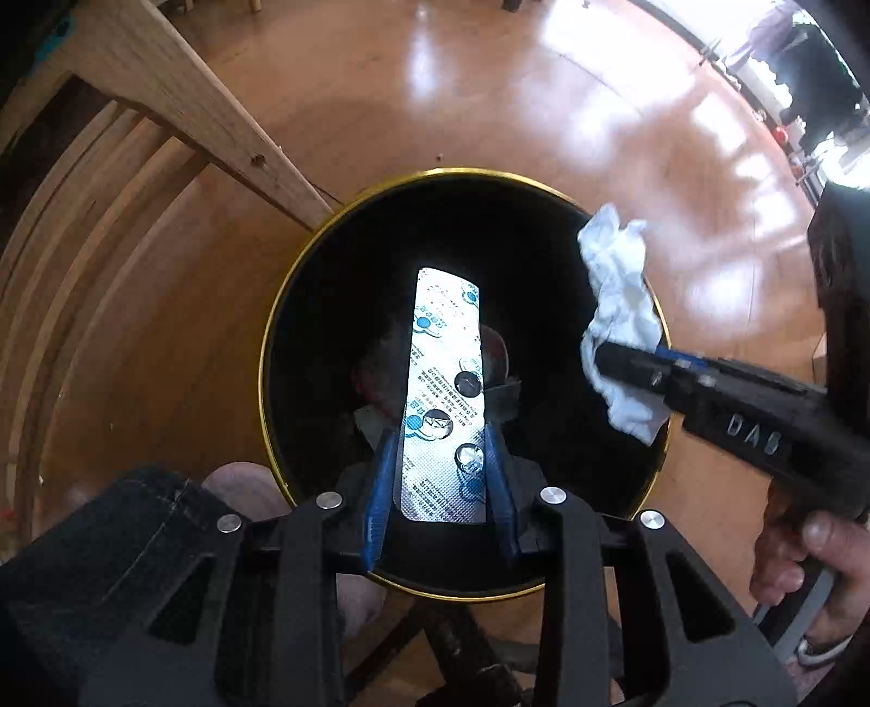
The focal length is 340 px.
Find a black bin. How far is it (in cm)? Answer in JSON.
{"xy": [283, 326], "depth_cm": 15.5}
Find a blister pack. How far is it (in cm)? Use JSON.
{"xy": [446, 391], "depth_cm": 12.8}
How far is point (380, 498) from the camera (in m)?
0.09
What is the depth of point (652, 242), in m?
0.55
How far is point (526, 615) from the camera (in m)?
0.43
